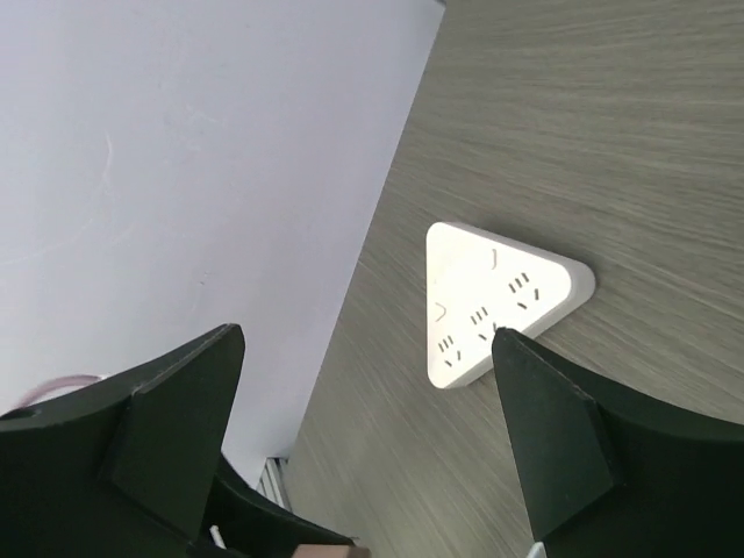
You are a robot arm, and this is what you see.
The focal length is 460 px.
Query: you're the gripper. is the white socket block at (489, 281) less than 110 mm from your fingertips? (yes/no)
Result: No.
